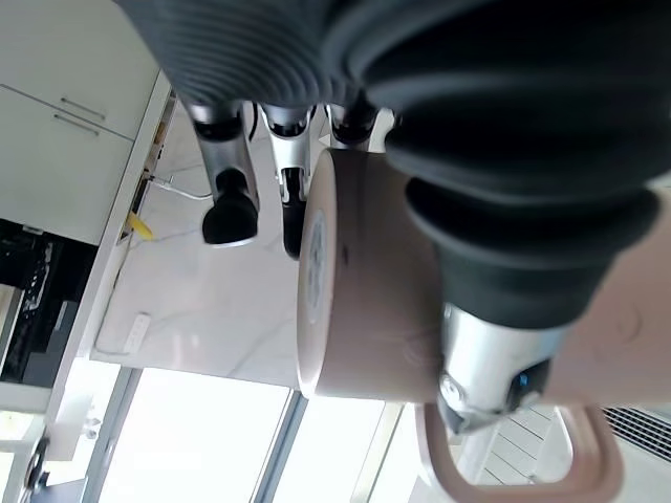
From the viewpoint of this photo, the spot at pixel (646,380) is 4 in away.
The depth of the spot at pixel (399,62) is 2 in.
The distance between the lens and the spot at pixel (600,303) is 4 in.
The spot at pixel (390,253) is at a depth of 3 in.
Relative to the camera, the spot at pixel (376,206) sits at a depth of 3 in.
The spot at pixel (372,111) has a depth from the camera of 5 in.
